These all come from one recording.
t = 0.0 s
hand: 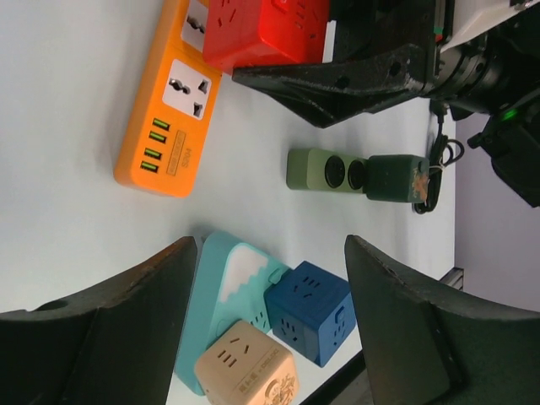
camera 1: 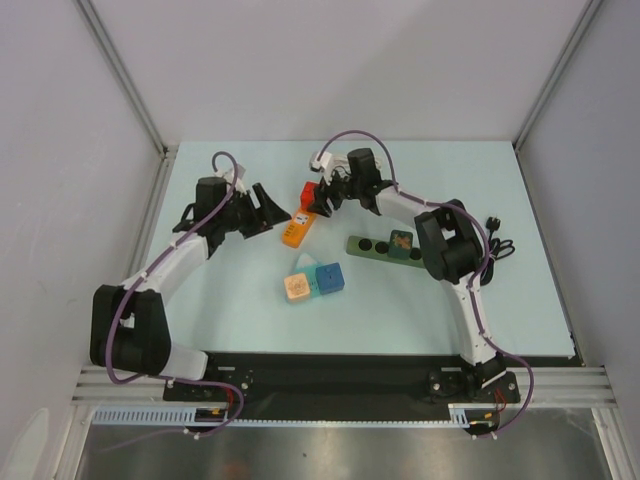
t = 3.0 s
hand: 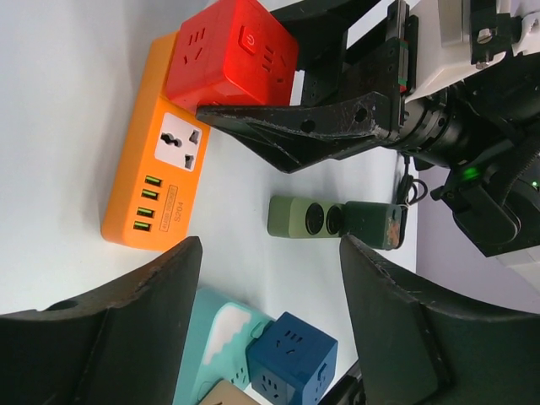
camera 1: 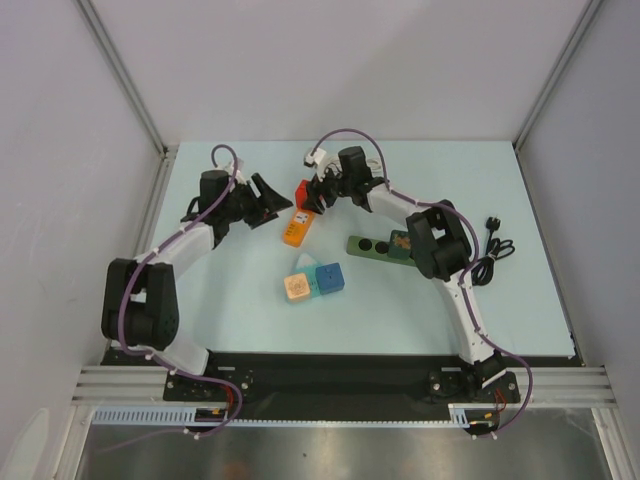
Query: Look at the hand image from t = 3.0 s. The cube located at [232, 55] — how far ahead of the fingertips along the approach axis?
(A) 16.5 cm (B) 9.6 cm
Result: B
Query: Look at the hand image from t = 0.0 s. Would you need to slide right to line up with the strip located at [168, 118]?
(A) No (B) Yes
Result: A
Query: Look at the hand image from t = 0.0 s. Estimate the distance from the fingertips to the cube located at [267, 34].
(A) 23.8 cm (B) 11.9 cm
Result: B
